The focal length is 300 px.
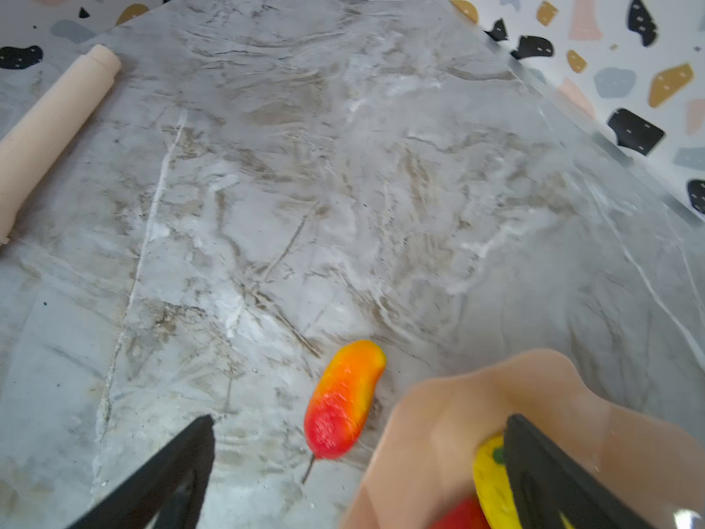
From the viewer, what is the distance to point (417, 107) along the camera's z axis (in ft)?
1.09

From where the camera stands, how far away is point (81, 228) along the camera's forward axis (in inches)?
11.14

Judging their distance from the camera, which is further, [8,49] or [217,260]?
[8,49]

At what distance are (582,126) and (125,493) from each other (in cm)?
46.8

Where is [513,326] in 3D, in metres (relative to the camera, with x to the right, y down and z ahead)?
(0.145, 0.053, 0.266)

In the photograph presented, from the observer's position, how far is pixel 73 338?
254 millimetres

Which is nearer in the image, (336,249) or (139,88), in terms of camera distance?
(336,249)

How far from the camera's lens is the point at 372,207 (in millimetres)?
296

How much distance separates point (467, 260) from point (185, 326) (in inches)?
10.25

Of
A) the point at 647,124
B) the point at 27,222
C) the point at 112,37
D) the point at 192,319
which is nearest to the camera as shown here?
the point at 192,319

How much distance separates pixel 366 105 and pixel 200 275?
9.52 inches

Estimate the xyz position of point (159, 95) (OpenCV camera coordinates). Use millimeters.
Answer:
(-212, -174, 329)

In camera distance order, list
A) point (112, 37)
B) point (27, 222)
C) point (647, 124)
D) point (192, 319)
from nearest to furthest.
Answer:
1. point (192, 319)
2. point (27, 222)
3. point (647, 124)
4. point (112, 37)

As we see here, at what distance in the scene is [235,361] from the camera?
252mm

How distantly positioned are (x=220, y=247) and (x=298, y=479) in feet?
0.64

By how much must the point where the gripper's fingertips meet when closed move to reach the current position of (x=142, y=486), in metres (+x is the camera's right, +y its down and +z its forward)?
(-0.048, -0.003, -0.028)

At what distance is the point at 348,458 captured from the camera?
233 mm

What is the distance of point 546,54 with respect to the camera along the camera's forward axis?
35.6cm

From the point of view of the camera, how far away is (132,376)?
0.25m

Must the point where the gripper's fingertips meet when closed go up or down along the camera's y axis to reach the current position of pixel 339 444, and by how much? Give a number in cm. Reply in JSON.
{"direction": "down", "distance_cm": 6.4}

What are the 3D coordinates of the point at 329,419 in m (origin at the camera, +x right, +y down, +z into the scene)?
(-0.015, 0.098, 0.202)

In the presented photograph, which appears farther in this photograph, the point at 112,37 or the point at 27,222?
the point at 112,37

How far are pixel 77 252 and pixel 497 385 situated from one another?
369mm

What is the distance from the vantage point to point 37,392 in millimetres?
242

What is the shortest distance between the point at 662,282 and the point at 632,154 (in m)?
0.15

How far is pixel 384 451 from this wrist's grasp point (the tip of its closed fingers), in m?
0.11

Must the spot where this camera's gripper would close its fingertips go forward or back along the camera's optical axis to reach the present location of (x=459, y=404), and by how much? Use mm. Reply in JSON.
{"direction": "forward", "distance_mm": 114}
